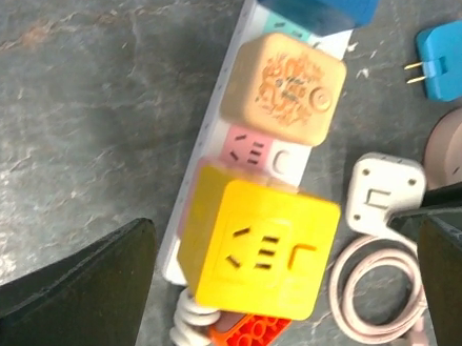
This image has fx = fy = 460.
If you cut the photo vertically between the blue cube plug at [445, 45] and the white power strip at [287, 154], would the white power strip at [287, 154] be on the left-hand piece?

Yes

If you trim the photo inward from its right edge, which gets cut off first, the blue cube plug at [445, 45] or the white power strip at [287, 154]?

The blue cube plug

